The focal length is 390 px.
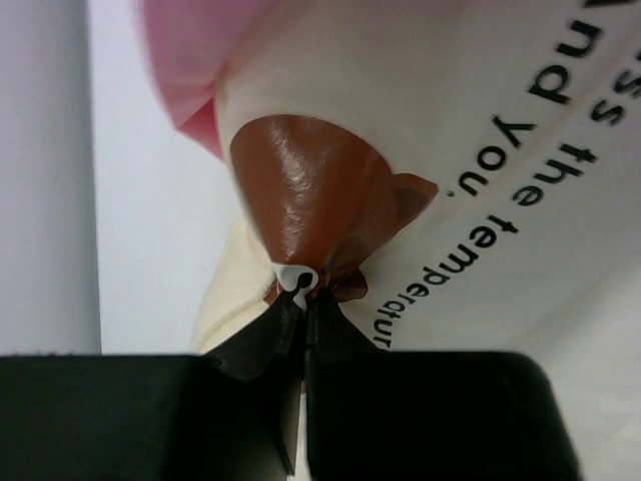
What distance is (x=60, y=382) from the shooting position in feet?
0.10

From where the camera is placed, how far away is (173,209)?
1.397ft

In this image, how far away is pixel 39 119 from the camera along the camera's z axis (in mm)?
426

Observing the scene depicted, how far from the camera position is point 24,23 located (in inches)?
15.06

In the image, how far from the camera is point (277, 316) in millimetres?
105

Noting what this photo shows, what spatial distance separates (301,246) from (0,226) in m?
0.48

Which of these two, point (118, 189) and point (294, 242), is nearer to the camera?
point (294, 242)

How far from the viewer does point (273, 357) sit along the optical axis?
7.8cm

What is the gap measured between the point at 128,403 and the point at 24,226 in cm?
54.7

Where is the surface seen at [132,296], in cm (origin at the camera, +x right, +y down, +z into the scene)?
(-26.2, 6.9, 53.5)

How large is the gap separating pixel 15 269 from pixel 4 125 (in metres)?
0.17

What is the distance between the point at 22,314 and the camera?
50.1 cm

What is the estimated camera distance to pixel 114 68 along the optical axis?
399mm

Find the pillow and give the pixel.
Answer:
(471,130)

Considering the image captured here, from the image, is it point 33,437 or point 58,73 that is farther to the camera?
point 58,73

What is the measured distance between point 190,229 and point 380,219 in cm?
32.8

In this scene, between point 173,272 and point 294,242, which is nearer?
point 294,242

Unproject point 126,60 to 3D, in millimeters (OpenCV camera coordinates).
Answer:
(-196, -185, 386)
